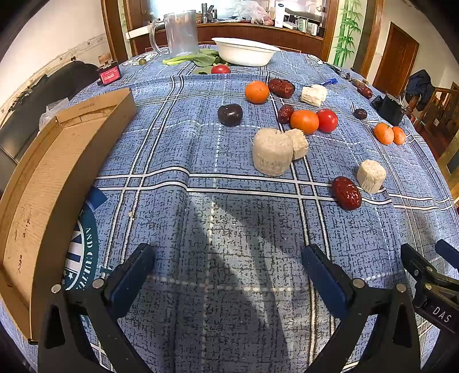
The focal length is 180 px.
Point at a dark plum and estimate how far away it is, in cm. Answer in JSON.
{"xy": [229, 115], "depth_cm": 17.1}
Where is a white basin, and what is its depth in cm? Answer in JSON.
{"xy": [245, 51], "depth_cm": 25.9}
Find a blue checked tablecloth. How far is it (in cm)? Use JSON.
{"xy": [229, 229], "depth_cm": 12.1}
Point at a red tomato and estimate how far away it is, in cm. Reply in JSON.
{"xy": [327, 120], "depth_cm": 16.6}
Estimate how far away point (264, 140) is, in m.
0.129
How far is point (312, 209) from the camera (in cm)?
12.9
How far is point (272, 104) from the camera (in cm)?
21.2
